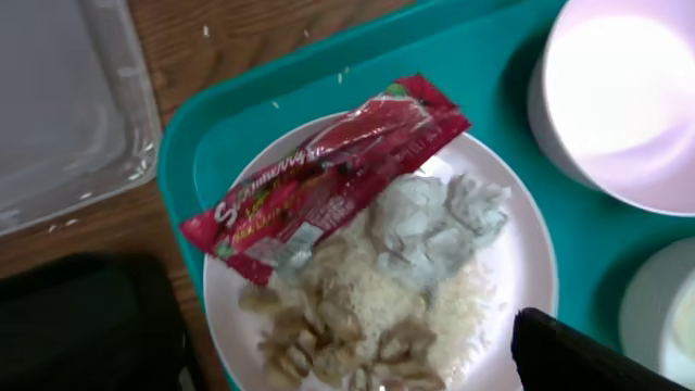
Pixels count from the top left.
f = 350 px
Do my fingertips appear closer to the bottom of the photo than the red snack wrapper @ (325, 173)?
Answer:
Yes.
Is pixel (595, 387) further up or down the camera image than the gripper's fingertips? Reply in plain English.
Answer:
Pixel (595, 387) is further down in the camera image.
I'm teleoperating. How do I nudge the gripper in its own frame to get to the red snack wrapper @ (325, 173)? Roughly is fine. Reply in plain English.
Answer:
1 cm to the left, 1 cm up and 8 cm forward in the hand's frame.
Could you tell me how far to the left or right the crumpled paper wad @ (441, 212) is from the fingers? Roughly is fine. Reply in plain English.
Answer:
5 cm to the right or so.
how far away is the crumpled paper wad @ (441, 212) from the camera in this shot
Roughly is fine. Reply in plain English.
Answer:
Close to 17 cm.
